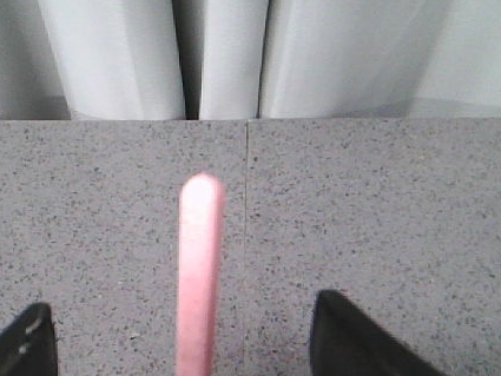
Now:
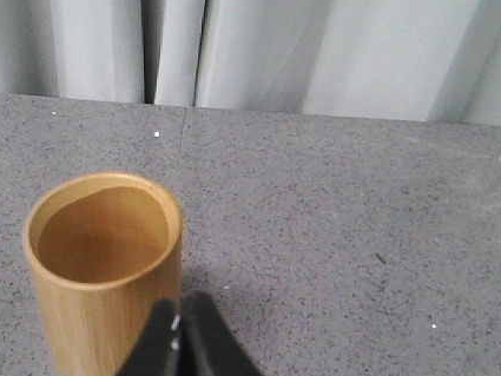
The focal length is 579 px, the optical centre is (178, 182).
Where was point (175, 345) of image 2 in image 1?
on the gripper
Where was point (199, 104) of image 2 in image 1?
[268, 115]
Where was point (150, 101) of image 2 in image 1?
[193, 118]
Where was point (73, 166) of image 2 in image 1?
[92, 253]
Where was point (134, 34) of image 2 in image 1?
[162, 31]
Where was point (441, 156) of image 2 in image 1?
out of view
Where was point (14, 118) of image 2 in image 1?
[3, 168]
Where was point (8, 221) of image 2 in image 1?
out of view
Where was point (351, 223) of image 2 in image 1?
out of view
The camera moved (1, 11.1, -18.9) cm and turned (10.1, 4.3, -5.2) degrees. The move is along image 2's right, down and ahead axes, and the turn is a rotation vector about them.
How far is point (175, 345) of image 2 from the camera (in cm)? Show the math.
Match in image 1: it moves with the camera, so can't triangulate
Depth ≈ 9.2 cm
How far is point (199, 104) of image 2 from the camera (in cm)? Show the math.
Match in image 1: (268, 115)
Lens distortion: small
Without the rotation = (268, 115) rotated by (-10.1, -4.3, 5.2) degrees = (225, 224)
Shift in y = 224 − 104 = 120 px
Pixels from centre = 224 − 182 = 42 px
Depth = (focal length × move down − pixels from centre × move ahead) / shift = (579 × 11.1 − 42 × (-18.9)) / 120 = (6426.9 − (-793.8)) / 120 = 7220.7 / 120 = 60.2 cm
